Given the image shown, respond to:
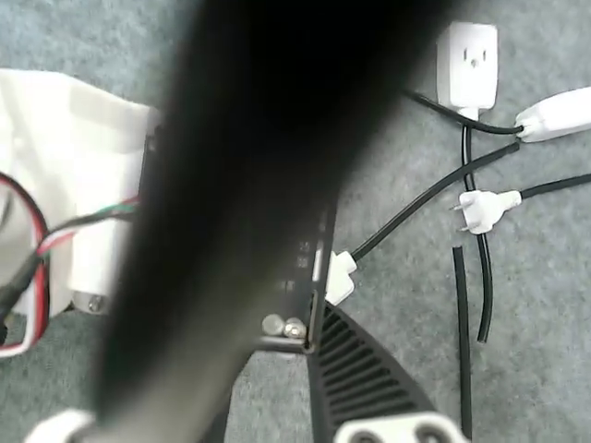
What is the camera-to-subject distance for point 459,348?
0.820 feet

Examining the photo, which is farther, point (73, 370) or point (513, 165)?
point (513, 165)

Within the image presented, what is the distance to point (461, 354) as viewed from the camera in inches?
9.78

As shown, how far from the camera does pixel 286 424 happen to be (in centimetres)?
23.0

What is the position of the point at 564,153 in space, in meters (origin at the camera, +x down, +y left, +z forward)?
(-0.043, -0.182, 0.280)

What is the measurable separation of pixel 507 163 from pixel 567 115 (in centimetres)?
4.3

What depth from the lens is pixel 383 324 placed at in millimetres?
247

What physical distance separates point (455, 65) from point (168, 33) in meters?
0.173

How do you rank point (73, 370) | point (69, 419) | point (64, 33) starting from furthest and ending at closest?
point (64, 33) > point (73, 370) > point (69, 419)

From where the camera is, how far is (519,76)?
27.7 cm

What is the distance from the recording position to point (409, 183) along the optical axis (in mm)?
267

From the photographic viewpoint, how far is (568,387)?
0.836ft

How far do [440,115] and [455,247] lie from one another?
0.283ft

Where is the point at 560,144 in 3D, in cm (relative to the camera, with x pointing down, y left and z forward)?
(-4.9, -17.9, 28.1)

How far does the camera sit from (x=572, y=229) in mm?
276

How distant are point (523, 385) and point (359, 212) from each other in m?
0.141

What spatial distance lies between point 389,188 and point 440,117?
60 millimetres

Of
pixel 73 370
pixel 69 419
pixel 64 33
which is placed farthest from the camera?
pixel 64 33

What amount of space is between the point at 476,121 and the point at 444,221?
0.213 ft

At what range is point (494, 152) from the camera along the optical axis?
26.7 cm

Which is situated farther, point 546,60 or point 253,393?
point 546,60

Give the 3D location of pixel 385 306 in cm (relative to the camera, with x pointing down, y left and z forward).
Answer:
(5.3, -5.6, 25.0)

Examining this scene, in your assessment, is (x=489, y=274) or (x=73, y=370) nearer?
(x=73, y=370)
